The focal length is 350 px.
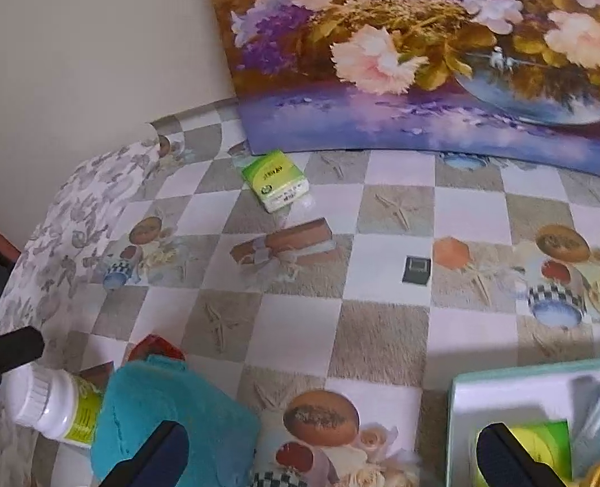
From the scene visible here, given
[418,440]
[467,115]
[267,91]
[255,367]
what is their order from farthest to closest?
[267,91], [467,115], [255,367], [418,440]

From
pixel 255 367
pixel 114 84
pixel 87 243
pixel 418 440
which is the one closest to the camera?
pixel 418 440

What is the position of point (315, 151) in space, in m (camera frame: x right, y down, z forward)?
(0.016, -0.104, 0.378)

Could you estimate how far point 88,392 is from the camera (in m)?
0.225

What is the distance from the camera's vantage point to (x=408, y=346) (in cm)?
22.1

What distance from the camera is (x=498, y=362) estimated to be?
0.195m

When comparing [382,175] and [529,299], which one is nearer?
[529,299]

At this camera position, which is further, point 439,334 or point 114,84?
point 114,84

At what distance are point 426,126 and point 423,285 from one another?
6.69 inches

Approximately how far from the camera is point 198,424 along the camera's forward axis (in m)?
0.145

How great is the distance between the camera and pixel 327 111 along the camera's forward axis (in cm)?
34.2

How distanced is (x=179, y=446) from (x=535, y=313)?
24.1 cm

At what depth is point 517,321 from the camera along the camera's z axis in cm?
20.7

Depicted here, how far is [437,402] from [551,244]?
0.543 feet

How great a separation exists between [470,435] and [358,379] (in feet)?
0.277

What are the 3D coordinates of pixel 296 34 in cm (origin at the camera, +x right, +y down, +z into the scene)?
(-0.8, -21.0, 29.9)

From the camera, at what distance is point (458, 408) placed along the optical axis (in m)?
0.180

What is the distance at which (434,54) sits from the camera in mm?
270

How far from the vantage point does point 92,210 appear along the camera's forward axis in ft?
1.552

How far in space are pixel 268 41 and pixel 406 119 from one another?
6.30 inches

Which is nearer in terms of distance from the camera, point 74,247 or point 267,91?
point 267,91

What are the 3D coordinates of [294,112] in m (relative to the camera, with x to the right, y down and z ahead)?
(-0.008, -0.142, 0.353)

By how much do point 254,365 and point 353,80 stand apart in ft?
0.904
